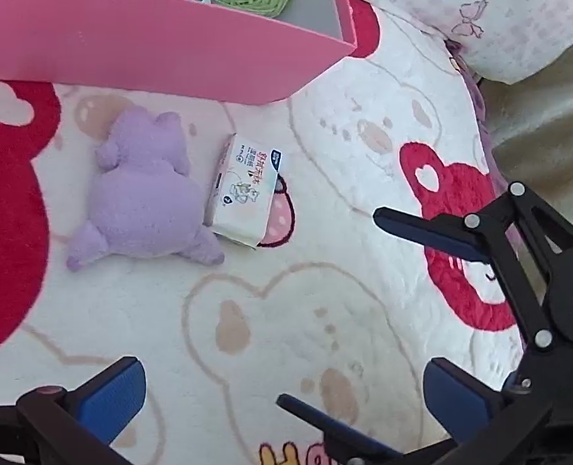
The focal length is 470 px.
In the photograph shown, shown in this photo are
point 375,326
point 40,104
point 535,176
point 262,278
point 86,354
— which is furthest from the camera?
point 535,176

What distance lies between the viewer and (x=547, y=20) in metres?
0.56

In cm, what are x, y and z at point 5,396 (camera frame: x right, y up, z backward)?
(-16.4, -9.4, -22.4)

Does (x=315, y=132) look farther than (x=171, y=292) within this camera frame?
Yes

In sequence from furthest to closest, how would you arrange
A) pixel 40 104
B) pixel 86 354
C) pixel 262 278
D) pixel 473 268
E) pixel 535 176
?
pixel 535 176, pixel 473 268, pixel 262 278, pixel 40 104, pixel 86 354

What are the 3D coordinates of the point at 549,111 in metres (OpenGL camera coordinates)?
(0.521, 0.245, -0.799)

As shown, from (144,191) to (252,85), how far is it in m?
0.13

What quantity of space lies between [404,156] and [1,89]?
385 millimetres

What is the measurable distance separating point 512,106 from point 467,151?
1.329 ft

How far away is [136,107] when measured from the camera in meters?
0.30

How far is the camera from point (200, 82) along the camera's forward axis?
0.34 meters

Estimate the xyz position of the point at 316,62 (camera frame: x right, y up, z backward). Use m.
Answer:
(0.022, 0.126, -0.329)

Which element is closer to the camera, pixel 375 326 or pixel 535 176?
pixel 375 326

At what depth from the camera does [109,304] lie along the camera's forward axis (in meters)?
0.28

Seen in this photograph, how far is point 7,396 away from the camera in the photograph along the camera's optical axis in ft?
0.74

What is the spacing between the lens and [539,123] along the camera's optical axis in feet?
2.71

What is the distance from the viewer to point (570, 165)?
2.586 feet

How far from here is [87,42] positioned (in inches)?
10.08

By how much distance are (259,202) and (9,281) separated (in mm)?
185

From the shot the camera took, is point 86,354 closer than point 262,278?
Yes

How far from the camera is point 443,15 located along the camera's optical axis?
21.98 inches

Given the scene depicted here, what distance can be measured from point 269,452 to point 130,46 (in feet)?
0.96

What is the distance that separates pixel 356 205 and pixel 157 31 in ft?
0.78
